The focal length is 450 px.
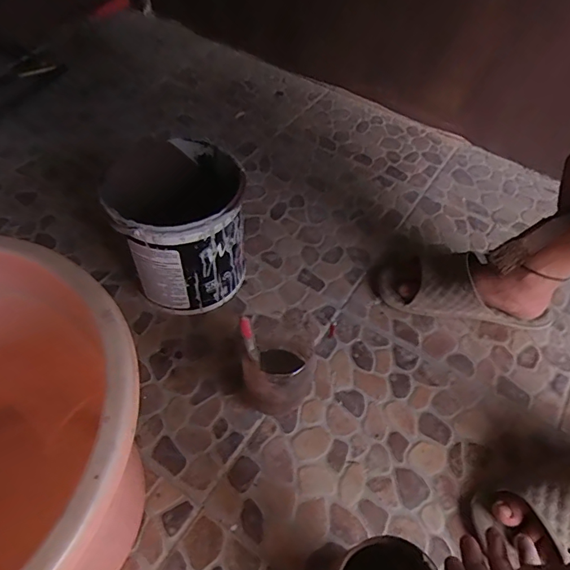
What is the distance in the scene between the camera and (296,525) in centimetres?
51.3

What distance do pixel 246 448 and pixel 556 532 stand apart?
0.358 m

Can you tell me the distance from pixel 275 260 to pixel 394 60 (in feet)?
1.963

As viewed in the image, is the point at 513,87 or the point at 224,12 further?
the point at 224,12

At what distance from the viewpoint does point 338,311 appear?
0.697 m

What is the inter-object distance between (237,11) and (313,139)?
404 mm

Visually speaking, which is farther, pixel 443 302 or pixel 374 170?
pixel 374 170

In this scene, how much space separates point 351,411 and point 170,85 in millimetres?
930

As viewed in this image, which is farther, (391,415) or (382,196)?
(382,196)

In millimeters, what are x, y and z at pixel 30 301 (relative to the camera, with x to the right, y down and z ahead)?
(-238, 16, 416)

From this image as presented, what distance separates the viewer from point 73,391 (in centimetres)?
48.2

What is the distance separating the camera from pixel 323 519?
51.6 cm

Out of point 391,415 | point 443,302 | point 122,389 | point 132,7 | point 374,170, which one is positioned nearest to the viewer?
point 122,389

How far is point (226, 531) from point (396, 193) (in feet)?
2.164

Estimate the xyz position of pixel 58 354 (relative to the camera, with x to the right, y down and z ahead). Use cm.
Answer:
(-23.3, 7.1, 45.7)

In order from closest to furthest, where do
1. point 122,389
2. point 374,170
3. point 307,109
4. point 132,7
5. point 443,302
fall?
point 122,389, point 443,302, point 374,170, point 307,109, point 132,7

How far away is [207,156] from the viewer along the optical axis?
654 millimetres

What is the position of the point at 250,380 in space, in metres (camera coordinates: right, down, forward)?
(-0.040, 0.109, 0.513)

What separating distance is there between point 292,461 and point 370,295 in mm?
290

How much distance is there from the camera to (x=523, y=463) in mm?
564

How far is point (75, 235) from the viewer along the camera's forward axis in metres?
0.788

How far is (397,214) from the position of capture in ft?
2.761

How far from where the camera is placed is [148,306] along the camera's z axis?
0.678m
